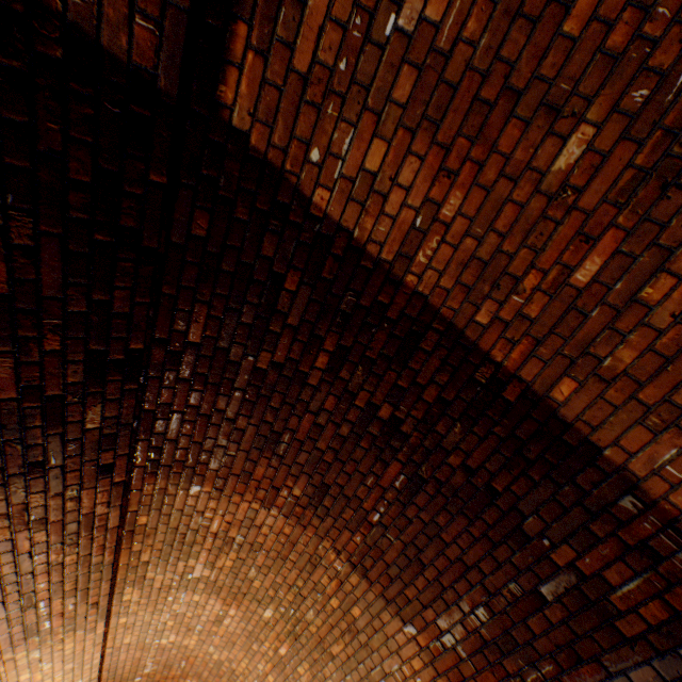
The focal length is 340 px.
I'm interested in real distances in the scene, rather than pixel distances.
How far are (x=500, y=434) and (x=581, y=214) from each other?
50.2 inches

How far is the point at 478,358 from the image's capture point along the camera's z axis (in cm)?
204

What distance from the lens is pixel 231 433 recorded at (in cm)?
270

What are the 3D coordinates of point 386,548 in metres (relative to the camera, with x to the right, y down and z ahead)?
(0.37, 1.70, 2.80)

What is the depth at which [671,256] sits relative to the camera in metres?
1.51

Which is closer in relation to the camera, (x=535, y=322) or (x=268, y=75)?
(x=268, y=75)

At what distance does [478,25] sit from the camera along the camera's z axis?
4.82ft

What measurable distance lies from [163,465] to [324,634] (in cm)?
250

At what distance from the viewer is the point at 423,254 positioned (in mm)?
1929

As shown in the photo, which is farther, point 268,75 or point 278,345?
point 278,345

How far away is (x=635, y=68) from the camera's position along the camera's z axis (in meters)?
1.41

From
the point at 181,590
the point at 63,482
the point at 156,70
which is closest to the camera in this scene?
the point at 156,70

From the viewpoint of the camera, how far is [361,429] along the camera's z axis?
254 cm

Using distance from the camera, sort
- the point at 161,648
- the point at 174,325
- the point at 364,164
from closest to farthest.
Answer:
the point at 364,164
the point at 174,325
the point at 161,648

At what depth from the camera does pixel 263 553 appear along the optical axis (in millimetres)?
3486

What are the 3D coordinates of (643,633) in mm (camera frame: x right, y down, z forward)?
(1507, 1459, 1701)

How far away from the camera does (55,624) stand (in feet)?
10.8

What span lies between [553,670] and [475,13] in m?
3.45

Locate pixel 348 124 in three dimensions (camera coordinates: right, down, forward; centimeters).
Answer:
(4, -105, 166)

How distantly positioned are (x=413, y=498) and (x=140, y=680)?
6311mm

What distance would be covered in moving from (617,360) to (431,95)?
157 cm

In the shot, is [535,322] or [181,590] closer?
[535,322]

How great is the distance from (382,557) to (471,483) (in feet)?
3.84
